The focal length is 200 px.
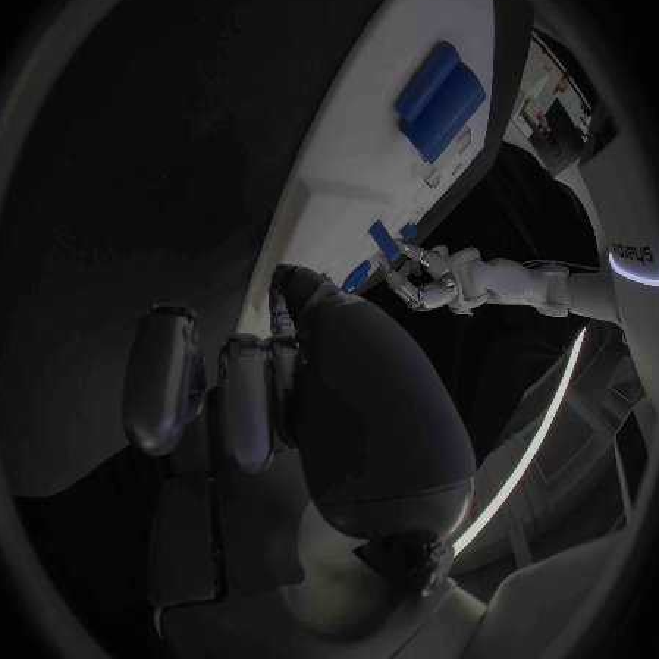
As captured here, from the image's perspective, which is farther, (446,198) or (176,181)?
(446,198)

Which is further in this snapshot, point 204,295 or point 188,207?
point 204,295

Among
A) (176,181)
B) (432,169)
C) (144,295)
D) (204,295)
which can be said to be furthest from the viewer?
(432,169)

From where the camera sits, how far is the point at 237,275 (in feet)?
0.39

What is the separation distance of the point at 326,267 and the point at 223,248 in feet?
0.42

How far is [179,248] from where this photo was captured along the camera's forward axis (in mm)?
71

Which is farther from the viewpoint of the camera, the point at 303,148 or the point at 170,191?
the point at 303,148

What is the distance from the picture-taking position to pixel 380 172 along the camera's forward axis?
0.426 feet

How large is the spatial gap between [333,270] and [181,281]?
17.8 cm

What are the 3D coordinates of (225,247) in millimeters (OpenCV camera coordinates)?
(-55, -35, 93)

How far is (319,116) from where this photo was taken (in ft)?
0.21

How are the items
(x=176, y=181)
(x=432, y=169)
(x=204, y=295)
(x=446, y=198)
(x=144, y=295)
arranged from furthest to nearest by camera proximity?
(x=446, y=198)
(x=432, y=169)
(x=204, y=295)
(x=144, y=295)
(x=176, y=181)

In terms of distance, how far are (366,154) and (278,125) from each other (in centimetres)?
6.4

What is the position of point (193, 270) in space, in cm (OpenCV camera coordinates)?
(-7.1, -2.5, 8.7)

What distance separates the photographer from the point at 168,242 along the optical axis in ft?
0.21

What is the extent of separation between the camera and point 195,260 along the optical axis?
8.4 cm

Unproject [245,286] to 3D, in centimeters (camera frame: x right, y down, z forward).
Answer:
(-6.1, -2.5, 13.6)

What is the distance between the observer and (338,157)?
91 mm

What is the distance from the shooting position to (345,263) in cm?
25.2

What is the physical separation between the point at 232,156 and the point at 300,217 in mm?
54

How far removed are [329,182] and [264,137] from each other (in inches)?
1.95

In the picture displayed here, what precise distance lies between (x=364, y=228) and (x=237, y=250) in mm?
145

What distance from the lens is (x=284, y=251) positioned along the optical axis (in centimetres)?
12.4
